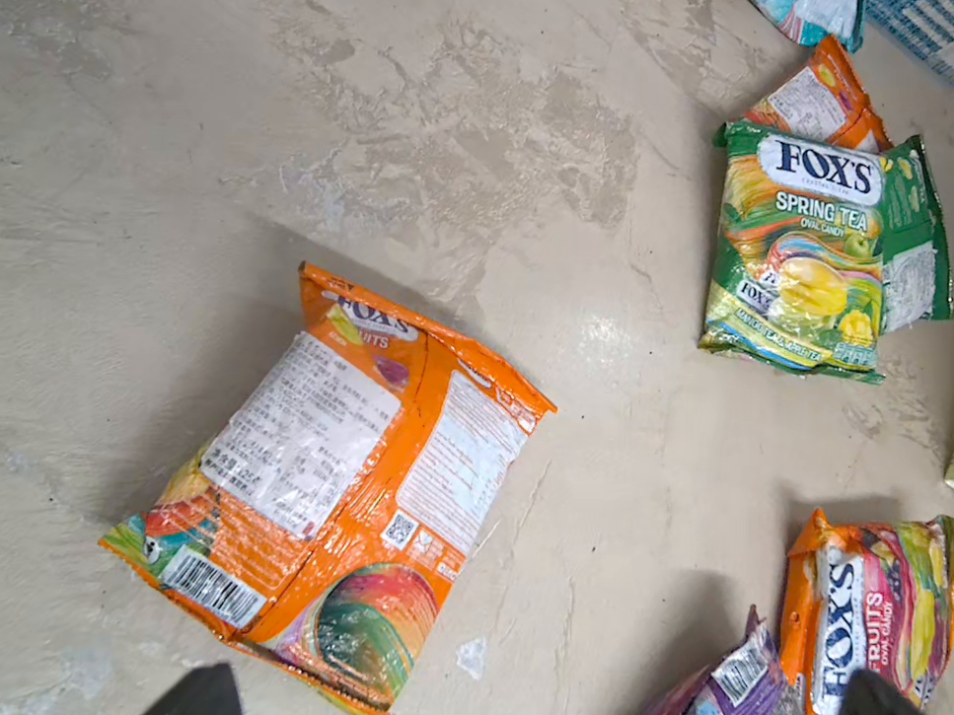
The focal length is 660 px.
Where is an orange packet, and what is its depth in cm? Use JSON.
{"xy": [311, 533], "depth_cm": 24.7}
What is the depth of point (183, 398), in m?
0.269
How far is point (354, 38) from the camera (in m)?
0.334
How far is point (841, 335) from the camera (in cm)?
42.9
